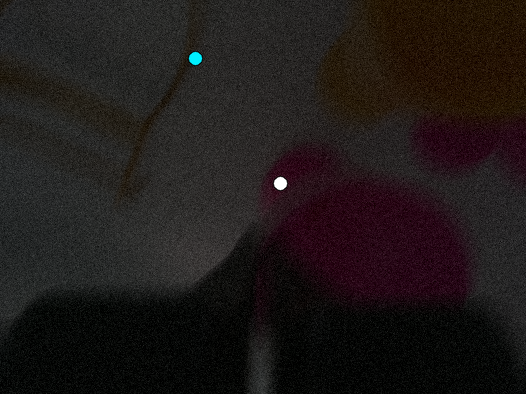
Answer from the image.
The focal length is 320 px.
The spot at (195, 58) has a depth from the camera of 0.268 m.
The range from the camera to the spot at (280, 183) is 0.273 m.
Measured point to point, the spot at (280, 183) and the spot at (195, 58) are 0.126 m apart.
